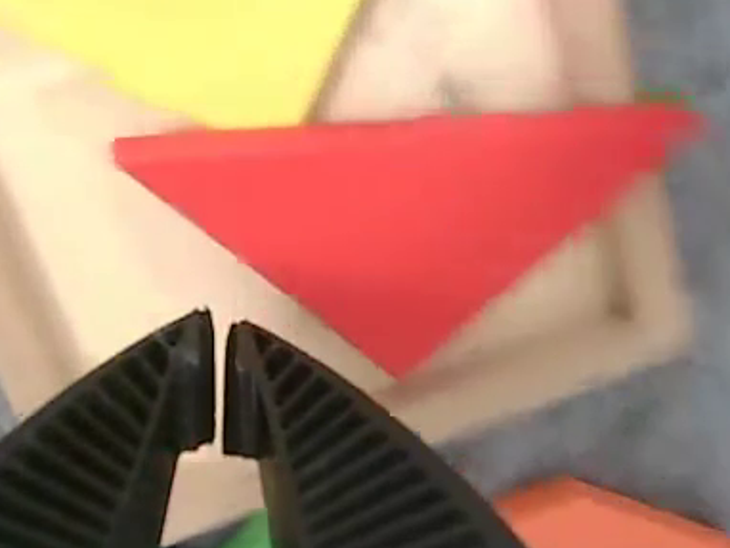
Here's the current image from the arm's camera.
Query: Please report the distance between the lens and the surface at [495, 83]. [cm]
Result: 15.2 centimeters
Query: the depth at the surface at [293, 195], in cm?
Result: 14.8 centimeters
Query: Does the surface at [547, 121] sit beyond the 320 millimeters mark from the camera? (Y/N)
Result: N
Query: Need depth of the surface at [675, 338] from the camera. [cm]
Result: 17.4 centimeters
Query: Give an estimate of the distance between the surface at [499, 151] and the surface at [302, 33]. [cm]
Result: 4.1 centimeters
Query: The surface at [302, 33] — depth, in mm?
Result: 137 millimeters
